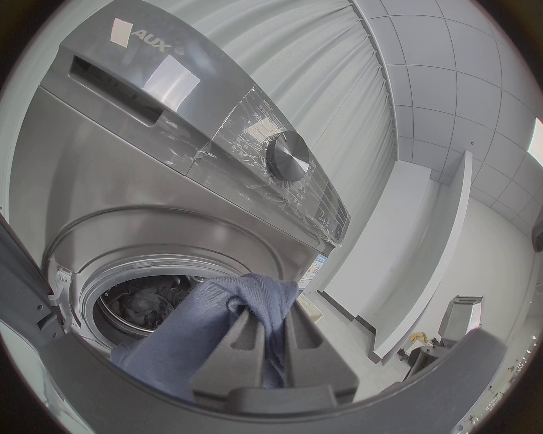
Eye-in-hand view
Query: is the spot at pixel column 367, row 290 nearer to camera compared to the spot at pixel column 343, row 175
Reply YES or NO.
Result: NO
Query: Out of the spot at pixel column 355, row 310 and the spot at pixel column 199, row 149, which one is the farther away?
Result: the spot at pixel column 355, row 310
